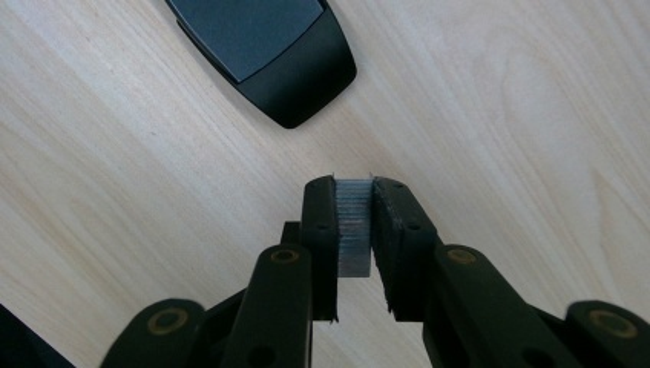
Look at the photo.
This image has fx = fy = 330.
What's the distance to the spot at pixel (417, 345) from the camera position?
17.2 centimetres
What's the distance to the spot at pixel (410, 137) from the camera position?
15.1 centimetres
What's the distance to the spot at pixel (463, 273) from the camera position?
6.5 centimetres
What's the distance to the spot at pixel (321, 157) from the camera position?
15.1 centimetres
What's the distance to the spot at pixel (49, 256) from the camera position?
15.8 centimetres
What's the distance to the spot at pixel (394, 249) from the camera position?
7.6 centimetres
